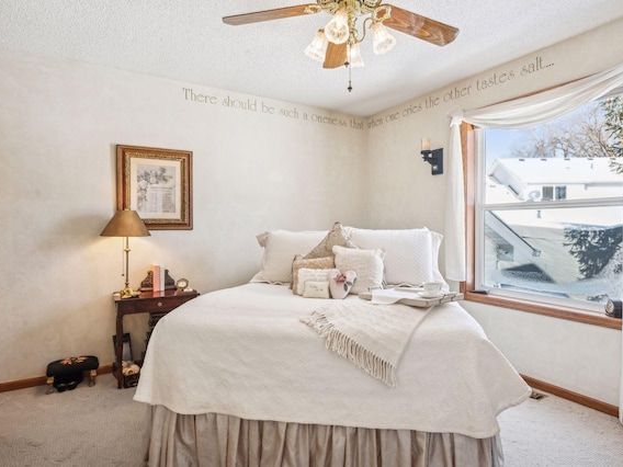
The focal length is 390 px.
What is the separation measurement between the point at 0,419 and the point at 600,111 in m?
4.43

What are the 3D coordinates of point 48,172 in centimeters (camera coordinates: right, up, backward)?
(-202, 47, -307)

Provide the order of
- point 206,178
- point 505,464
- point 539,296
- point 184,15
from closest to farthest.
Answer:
1. point 505,464
2. point 184,15
3. point 539,296
4. point 206,178

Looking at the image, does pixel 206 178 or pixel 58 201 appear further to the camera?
pixel 206 178

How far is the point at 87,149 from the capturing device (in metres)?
3.19

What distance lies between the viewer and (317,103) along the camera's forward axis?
13.6 feet

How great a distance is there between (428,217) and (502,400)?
7.83 feet

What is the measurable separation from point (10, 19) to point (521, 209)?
384cm

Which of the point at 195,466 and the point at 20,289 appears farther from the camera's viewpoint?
the point at 20,289

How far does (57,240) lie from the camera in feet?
10.2

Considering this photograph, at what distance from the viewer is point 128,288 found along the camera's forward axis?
3228mm

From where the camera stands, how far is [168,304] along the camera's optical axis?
3.20m

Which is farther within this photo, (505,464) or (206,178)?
(206,178)

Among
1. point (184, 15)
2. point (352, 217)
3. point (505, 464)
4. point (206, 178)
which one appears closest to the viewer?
point (505, 464)

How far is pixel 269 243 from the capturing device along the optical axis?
3.04 metres

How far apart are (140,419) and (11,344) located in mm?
1312

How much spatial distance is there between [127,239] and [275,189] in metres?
1.47

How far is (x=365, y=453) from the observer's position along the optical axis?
1694 millimetres

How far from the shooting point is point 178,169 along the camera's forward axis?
3546mm

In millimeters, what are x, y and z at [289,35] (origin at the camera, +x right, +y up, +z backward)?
(-151, 1349, -2654)

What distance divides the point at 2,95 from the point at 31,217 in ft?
2.96

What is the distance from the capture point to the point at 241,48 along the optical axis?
2.87 metres

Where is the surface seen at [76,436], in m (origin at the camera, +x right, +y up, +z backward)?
(-1.35, -1.17, -2.28)
